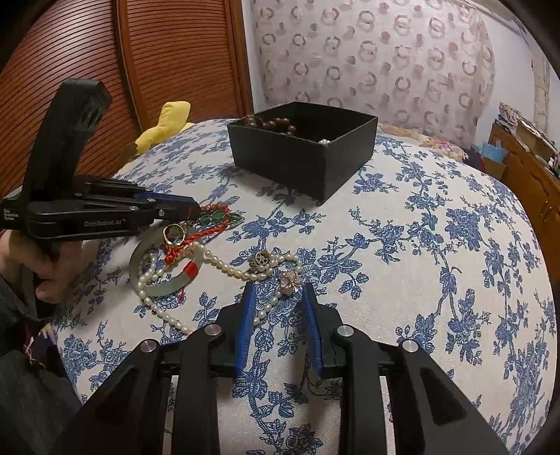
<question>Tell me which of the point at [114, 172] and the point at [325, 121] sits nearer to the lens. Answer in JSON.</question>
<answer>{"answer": "point at [325, 121]"}</answer>
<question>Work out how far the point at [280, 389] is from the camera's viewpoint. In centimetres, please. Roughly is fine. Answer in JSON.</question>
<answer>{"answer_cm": 9}</answer>
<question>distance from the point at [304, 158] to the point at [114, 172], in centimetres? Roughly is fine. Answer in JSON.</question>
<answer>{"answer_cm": 90}</answer>
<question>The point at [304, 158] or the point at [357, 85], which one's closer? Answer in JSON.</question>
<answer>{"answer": "point at [304, 158]"}</answer>
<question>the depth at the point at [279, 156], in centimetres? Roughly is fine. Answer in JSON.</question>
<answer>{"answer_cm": 19}</answer>
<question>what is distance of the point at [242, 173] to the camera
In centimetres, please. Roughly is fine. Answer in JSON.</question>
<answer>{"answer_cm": 24}</answer>
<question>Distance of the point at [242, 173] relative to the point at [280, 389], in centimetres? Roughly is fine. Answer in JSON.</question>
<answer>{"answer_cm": 22}</answer>
